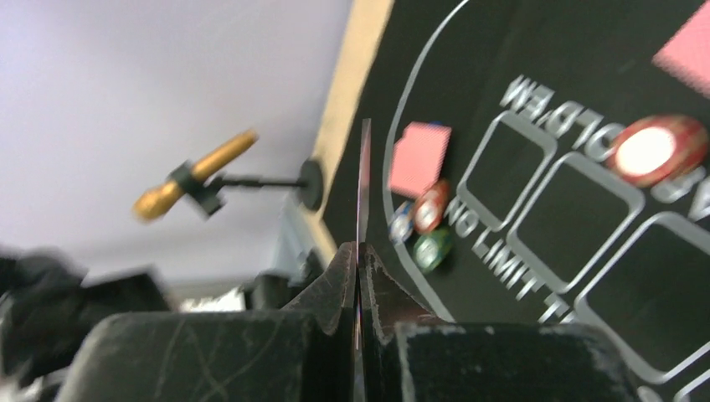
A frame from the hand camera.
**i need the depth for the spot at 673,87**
About 23.3 cm

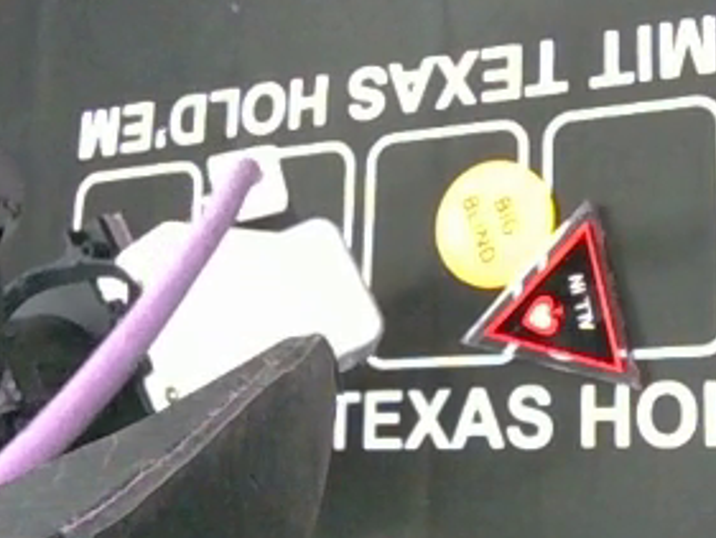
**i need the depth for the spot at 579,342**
About 39.1 cm

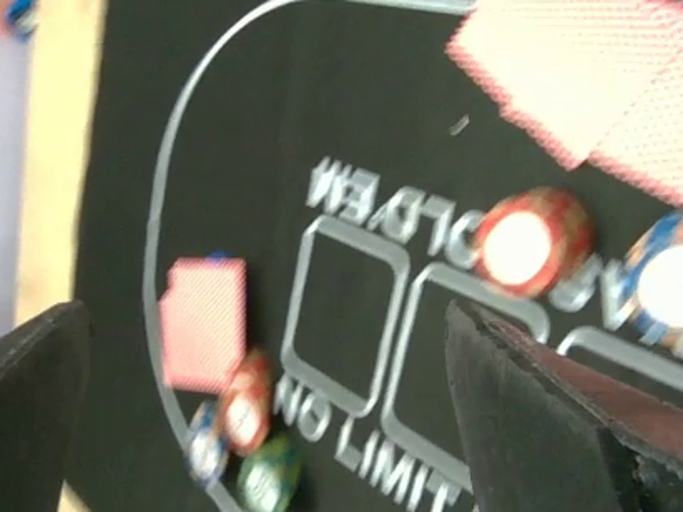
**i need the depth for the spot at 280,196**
About 43.2 cm

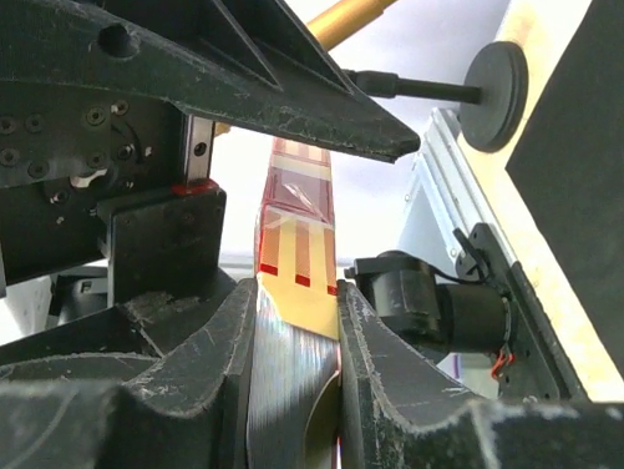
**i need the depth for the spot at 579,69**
About 42.5 cm

